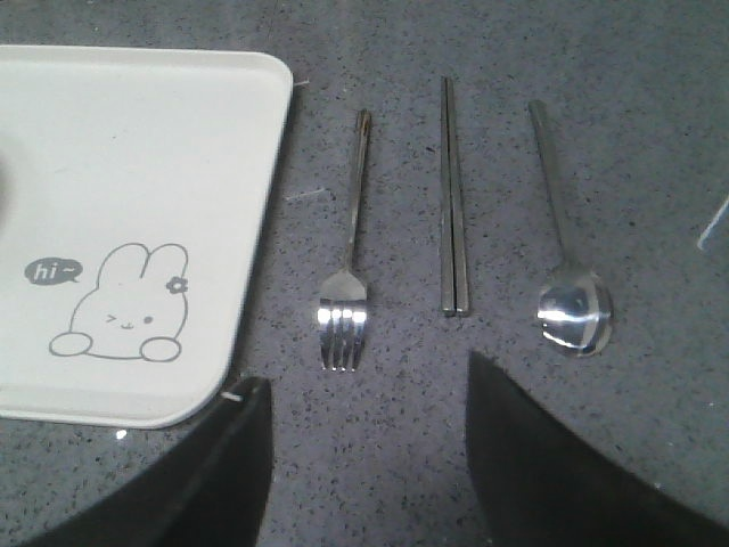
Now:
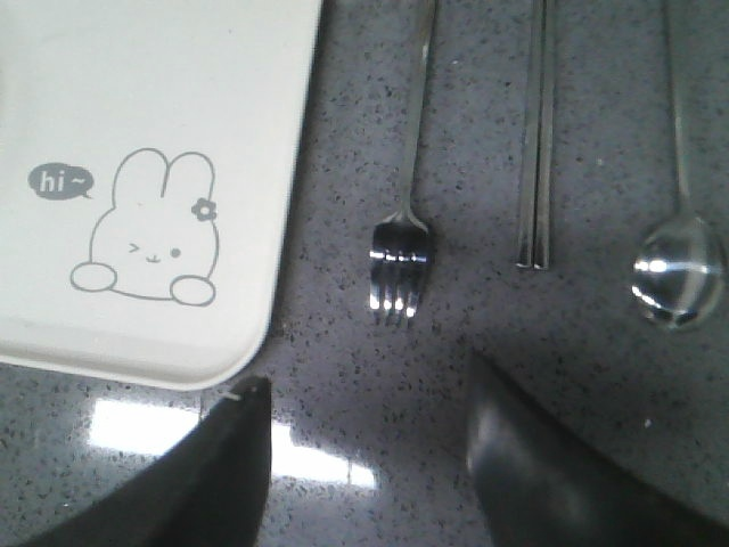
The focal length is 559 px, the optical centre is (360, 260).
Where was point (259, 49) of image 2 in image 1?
[231, 173]
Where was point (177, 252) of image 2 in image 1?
[149, 319]
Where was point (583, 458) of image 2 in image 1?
on the gripper
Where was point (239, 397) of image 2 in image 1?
on the gripper
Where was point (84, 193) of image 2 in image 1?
[73, 278]
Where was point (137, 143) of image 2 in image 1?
[123, 239]
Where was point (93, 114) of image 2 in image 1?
[91, 221]
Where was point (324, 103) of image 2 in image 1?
[282, 206]
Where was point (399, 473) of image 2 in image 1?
[349, 501]
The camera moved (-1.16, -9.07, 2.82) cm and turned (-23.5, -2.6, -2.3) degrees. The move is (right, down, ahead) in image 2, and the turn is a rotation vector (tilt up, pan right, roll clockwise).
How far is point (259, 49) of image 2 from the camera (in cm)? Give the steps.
Same point in image 1: (231, 173)
Lens distortion: small
Corrected for the turn = (231, 173) rotated by (23.5, 2.6, 2.3) degrees = (248, -97)
Shift in y = -97 - 49 = -146 px
Pixels from centre = -97 - 260 = -357 px
Depth = (focal length × move down - pixels from centre × move ahead) / shift = (559 × (-9.07) - (-357) × 2.82) / (-146) = (-5070.13 - (-1006.74)) / (-146) = -4063.39 / (-146) = 27.8 cm
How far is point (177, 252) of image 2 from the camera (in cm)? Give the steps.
Same point in image 1: (149, 319)
Lens distortion: small
Corrected for the turn = (149, 319) rotated by (23.5, 2.6, 2.3) degrees = (171, 76)
Shift in y = 76 - 252 = -176 px
Pixels from centre = 76 - 260 = -184 px
Depth = (focal length × move down - pixels from centre × move ahead) / shift = (559 × (-9.07) - (-184) × 2.82) / (-176) = (-5070.13 - (-518.88)) / (-176) = -4551.25 / (-176) = 25.9 cm
